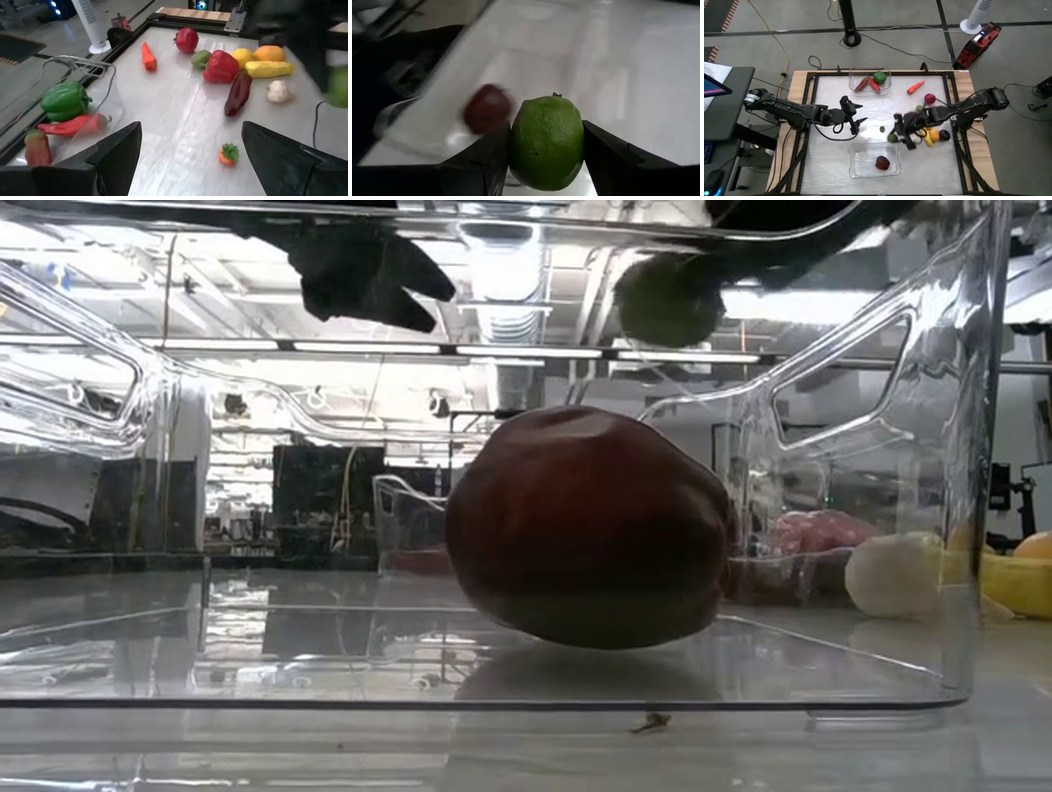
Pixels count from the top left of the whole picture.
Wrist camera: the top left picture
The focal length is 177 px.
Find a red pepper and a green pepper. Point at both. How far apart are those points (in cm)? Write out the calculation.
Red pepper: at (220, 66), depth ~ 38.9 cm
Green pepper: at (65, 100), depth ~ 33.9 cm
Offset in the image plane ~ 32.4 cm
Depth offset = 38.9 - 33.9 = 5.0 cm
Straight-line distance = sqrt(offset in the image plane**2 + depth offset**2) = sqrt(32.4**2 + 5.0**2) = 32.8 cm
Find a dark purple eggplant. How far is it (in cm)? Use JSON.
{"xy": [238, 94], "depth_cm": 36.2}
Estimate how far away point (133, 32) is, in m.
0.608
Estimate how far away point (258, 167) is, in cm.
8.9
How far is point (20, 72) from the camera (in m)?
2.132
